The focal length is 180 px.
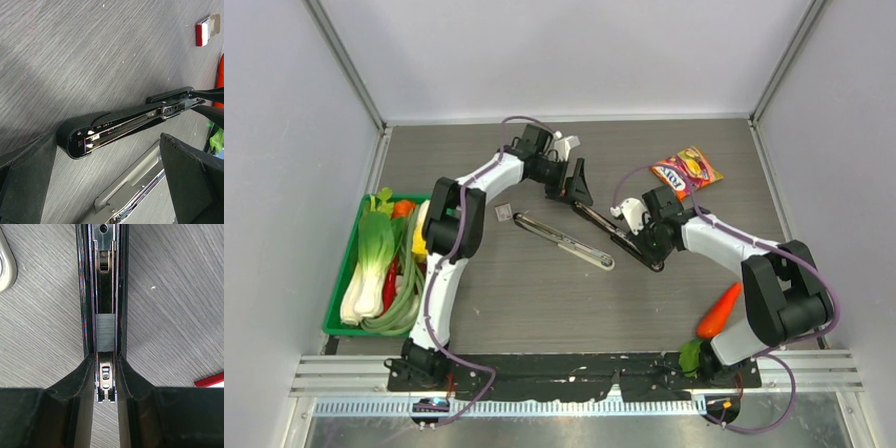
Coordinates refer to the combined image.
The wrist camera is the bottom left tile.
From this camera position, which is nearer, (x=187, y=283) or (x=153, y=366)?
(x=187, y=283)

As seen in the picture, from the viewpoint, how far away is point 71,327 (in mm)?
146

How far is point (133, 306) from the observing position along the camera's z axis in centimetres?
14.2

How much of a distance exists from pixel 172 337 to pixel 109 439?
14.9 centimetres

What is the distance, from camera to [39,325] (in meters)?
0.14

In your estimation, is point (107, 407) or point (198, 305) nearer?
point (198, 305)

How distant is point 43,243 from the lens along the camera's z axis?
11.5cm

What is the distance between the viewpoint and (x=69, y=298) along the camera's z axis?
0.13 meters

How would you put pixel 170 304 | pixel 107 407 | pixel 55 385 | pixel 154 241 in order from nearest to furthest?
1. pixel 55 385
2. pixel 154 241
3. pixel 170 304
4. pixel 107 407

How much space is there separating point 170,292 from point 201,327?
4.4cm

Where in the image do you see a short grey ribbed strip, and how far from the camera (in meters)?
[105, 333], 0.124 meters

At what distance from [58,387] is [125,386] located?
0.097 feet

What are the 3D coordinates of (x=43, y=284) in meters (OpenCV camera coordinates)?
(-0.048, -0.037, 0.127)

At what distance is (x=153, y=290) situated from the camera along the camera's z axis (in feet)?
0.45

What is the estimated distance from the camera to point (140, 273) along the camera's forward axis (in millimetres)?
130

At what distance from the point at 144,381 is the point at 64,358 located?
0.09 meters

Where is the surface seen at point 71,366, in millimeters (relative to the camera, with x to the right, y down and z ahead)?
(-37, 27, 163)

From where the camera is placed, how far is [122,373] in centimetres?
10.0
